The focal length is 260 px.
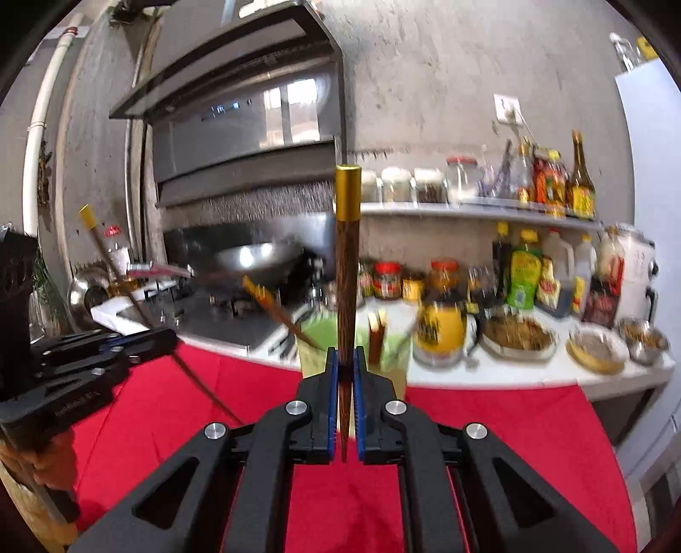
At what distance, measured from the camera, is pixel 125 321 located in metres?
0.682

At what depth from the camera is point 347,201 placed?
66mm

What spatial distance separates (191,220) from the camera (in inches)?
38.13

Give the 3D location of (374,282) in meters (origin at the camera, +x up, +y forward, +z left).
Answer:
(0.027, 0.779, -0.092)

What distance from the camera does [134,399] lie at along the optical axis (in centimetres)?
35.0

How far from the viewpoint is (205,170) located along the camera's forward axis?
0.837 meters

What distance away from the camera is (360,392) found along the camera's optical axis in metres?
0.089

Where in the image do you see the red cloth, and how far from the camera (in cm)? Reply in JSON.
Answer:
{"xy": [502, 426], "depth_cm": 29.6}

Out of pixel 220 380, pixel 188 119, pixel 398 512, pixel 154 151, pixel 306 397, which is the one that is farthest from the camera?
pixel 154 151

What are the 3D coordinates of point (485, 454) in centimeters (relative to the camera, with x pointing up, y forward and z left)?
(-4.4, 5.2, -3.8)

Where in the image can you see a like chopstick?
(347, 272)

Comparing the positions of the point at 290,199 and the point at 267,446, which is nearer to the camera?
the point at 267,446

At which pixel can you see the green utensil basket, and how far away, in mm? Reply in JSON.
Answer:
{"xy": [325, 332], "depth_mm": 374}

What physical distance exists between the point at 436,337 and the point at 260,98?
86.8 centimetres

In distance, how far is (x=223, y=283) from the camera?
1.935ft

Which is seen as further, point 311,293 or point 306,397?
point 311,293

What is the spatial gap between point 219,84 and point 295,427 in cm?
104.5

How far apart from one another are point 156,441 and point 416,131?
36.78 inches

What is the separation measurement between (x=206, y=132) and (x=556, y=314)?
4.334ft

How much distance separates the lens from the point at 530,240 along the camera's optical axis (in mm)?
602
